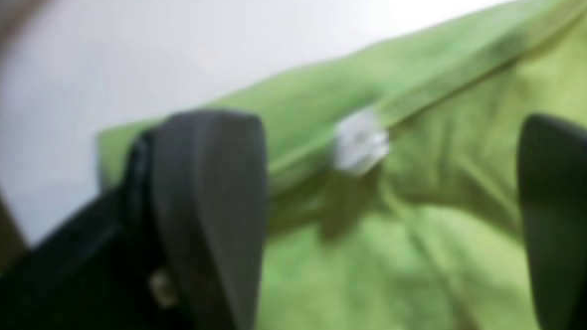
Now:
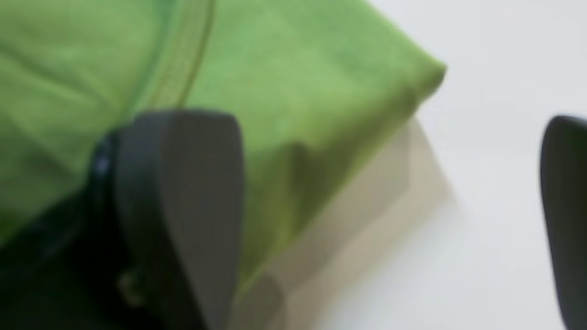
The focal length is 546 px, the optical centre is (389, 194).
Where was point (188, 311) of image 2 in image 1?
on the gripper
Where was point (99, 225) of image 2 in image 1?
on the gripper
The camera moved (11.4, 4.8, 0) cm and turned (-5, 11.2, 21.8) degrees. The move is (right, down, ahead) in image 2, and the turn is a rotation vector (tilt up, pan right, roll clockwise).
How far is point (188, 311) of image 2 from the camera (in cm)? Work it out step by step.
In image 1: it moves with the camera, so can't triangulate
Estimated depth ≈ 8.5 cm
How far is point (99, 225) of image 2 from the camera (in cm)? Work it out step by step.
In image 1: it moves with the camera, so can't triangulate
Estimated depth ≈ 7.5 cm
